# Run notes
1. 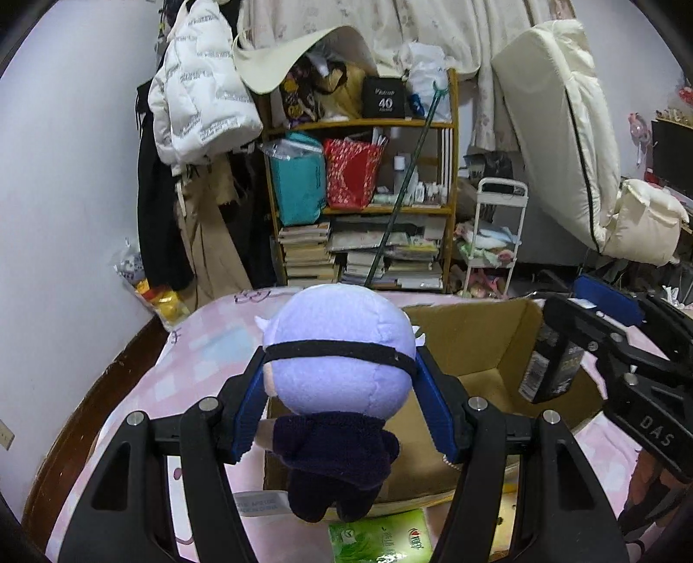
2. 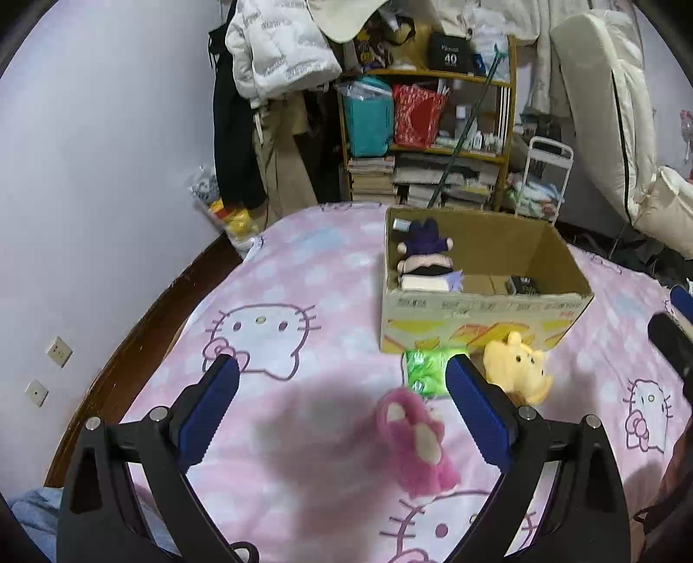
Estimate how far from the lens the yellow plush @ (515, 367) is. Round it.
22 cm
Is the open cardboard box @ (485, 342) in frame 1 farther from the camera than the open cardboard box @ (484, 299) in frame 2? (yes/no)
Yes
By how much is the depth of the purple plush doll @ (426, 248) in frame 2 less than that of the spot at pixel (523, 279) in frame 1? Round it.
91 cm
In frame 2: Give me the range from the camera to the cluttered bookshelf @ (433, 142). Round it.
94 cm
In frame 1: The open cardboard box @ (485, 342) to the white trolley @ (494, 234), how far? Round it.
77 cm
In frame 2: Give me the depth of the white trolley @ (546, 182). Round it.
86 cm
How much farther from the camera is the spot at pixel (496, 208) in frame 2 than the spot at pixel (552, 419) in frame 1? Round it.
95 cm
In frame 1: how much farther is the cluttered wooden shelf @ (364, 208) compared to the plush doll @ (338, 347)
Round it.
85 cm
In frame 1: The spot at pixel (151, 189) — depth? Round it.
70 cm
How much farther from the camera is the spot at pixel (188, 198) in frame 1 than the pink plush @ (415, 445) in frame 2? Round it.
59 cm
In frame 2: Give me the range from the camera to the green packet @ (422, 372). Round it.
26 cm
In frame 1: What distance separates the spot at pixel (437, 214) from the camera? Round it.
98 cm
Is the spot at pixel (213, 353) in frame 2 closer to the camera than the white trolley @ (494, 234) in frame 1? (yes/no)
Yes
